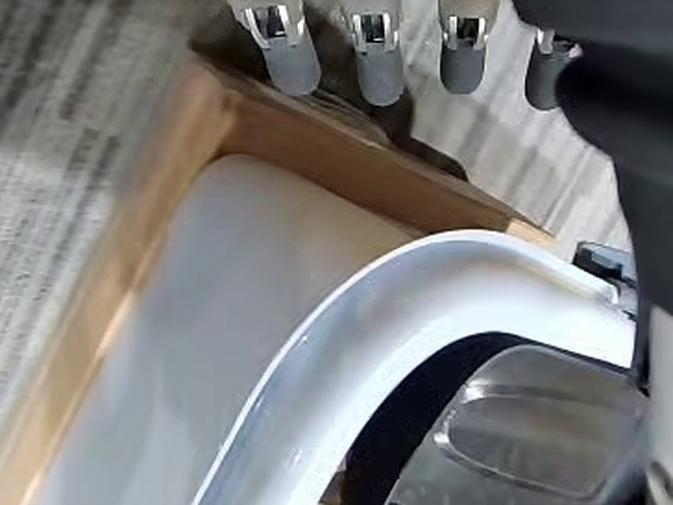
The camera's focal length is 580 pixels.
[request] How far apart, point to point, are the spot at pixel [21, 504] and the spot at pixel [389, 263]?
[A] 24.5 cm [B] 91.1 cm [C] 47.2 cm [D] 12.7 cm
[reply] [C]
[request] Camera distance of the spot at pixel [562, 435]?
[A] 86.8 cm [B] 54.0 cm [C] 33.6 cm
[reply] [C]
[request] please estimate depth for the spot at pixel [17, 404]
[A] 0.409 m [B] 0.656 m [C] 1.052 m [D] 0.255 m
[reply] [B]
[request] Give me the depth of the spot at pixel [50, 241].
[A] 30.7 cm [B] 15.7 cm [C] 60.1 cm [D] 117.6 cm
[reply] [C]
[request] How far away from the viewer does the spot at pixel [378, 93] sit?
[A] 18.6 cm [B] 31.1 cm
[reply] [A]
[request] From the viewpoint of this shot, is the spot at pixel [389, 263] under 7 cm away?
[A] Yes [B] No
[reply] [B]
